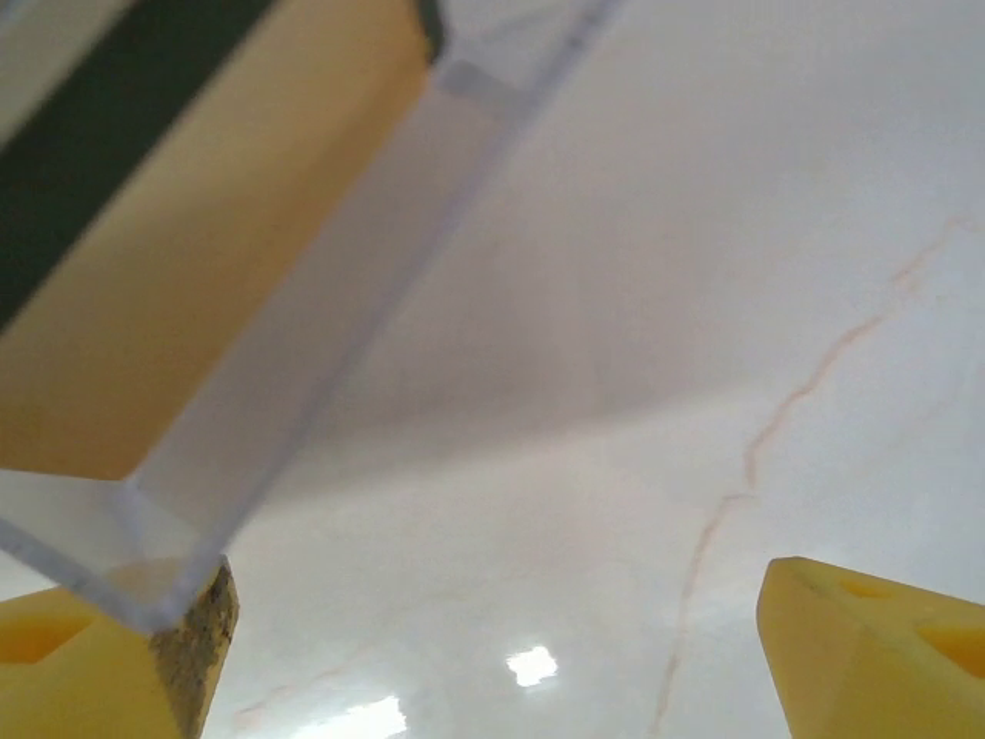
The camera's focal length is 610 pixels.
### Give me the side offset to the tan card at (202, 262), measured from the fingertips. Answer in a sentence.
Seen from the wrist camera, the tan card at (202, 262) is offset from the fingertips by 6 centimetres left.

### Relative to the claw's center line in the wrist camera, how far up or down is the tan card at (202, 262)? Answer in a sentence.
According to the wrist camera, the tan card at (202, 262) sits relative to the claw's center line at 4 centimetres up.

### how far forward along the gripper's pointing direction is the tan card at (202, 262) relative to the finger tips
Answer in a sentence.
For the fingertips to be even with the tan card at (202, 262), the arm must advance 5 centimetres.

